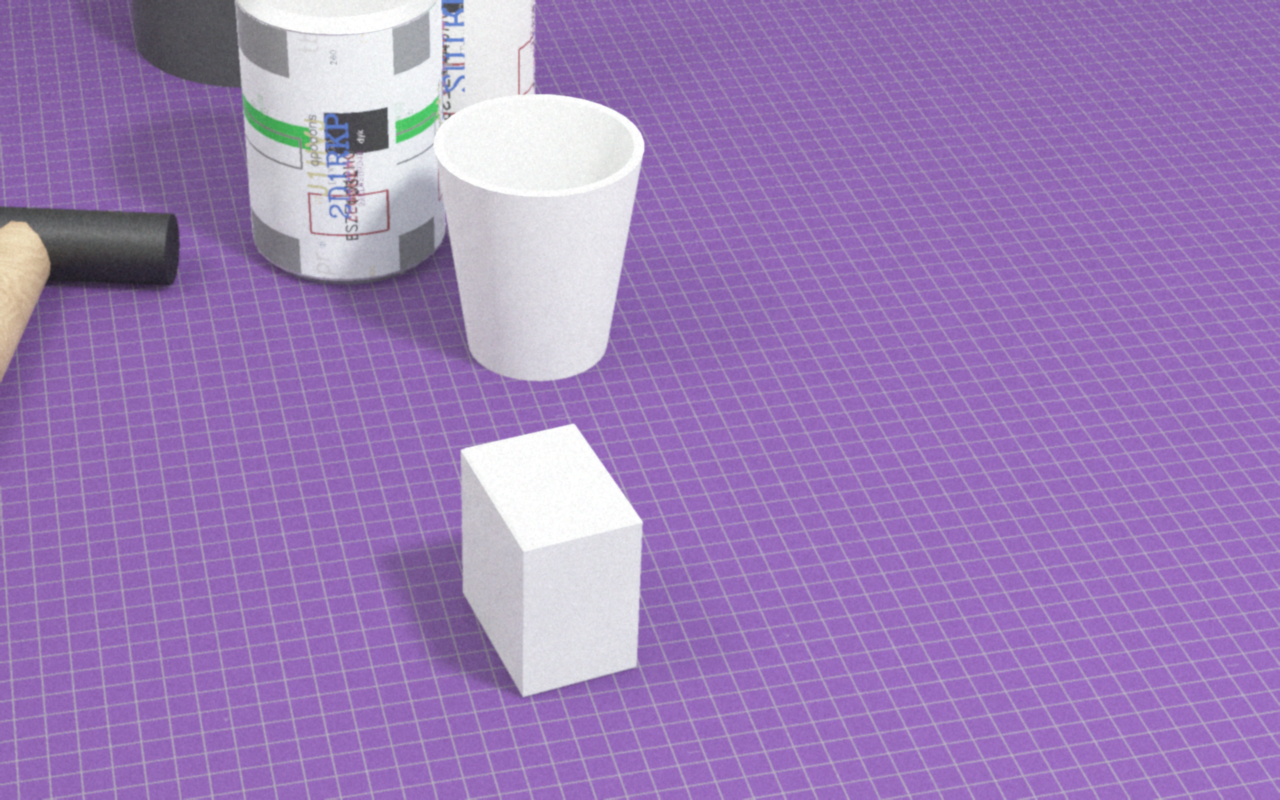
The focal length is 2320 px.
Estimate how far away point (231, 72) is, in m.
1.00
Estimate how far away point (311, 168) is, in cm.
84.4
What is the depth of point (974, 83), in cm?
102.8
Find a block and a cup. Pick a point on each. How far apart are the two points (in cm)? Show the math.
Block: pixel (550, 558), depth: about 66.4 cm
Cup: pixel (538, 240), depth: about 78.4 cm
Offset across the image: about 10.0 cm
Depth offset = 78.4 - 66.4 = 12.0 cm
Straight-line distance = sqrt(offset across the image^2 + depth offset^2) = sqrt(10.0^2 + 12.0^2) = 15.6 cm
